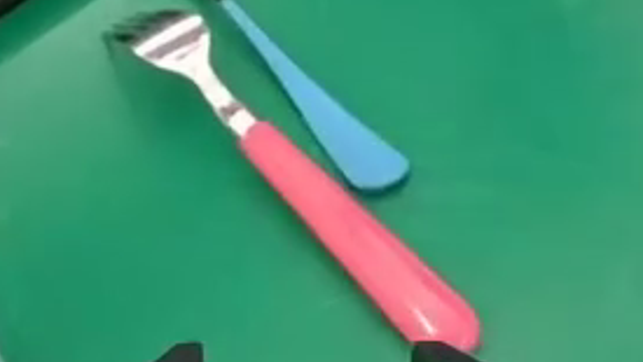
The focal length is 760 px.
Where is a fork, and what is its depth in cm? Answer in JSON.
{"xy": [368, 159], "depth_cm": 24.6}
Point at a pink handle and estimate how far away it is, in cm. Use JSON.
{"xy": [422, 304], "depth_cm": 20.7}
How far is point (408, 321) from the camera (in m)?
0.206
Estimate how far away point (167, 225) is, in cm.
24.6
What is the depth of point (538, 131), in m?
0.250
